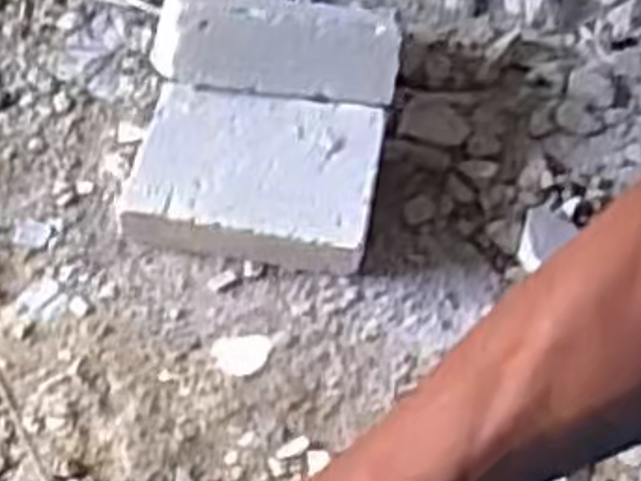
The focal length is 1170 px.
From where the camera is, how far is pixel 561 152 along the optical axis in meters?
1.693

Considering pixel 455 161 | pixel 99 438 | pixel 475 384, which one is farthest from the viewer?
pixel 455 161

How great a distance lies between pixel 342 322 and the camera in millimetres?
1511

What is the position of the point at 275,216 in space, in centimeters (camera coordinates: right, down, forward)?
(-5.7, -3.0, 146.1)

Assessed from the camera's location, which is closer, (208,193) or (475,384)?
(475,384)

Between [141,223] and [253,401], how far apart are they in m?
0.262

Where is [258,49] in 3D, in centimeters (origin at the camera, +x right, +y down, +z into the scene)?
(-8.0, -23.8, 149.7)

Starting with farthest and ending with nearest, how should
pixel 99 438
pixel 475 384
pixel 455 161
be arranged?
pixel 455 161, pixel 99 438, pixel 475 384

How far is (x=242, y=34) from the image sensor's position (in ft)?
4.856

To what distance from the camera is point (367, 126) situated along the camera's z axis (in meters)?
1.532

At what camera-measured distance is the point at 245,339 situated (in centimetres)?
147.4

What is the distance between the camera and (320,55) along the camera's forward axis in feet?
4.991

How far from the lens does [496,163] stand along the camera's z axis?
1.661 meters

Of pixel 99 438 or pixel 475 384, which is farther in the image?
pixel 99 438

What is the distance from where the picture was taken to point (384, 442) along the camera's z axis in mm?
489

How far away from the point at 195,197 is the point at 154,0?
1.299 ft

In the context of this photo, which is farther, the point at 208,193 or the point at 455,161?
the point at 455,161

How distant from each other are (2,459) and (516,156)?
808 mm

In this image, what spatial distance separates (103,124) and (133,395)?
41.1 centimetres

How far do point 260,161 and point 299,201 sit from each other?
2.98 inches

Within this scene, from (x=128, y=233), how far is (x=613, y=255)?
1.090m

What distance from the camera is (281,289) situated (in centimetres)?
151.7

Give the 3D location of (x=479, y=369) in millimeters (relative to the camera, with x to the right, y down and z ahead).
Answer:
(61, 51, 478)
